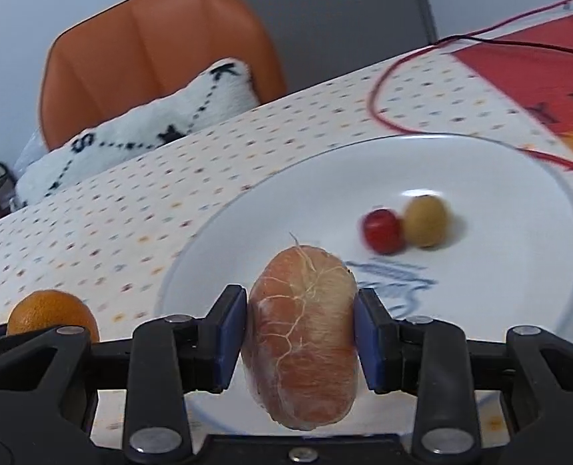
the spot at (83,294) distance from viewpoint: 0.355 meters
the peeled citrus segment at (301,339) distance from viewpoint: 0.124 meters
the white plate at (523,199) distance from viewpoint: 0.228 meters
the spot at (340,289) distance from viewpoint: 0.133 meters
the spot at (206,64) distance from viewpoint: 0.909 meters
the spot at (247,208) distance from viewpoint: 0.300 meters
